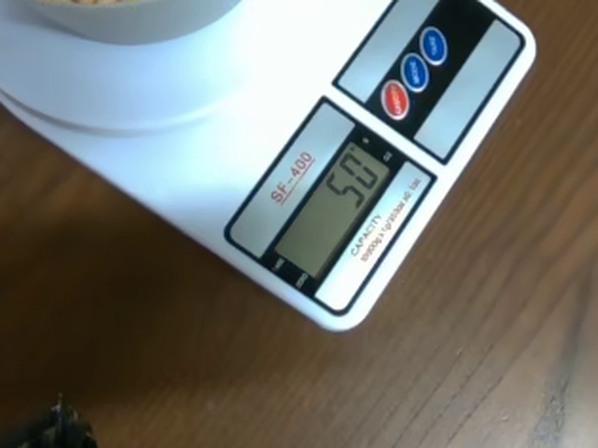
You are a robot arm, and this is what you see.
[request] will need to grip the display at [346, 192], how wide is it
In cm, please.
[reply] around 1.9 cm
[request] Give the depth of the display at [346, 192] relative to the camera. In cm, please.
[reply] around 23.7 cm
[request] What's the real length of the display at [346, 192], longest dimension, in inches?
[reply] around 2.0 in
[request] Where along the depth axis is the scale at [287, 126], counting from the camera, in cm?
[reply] around 23.6 cm
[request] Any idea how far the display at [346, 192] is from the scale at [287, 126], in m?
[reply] around 0.034 m
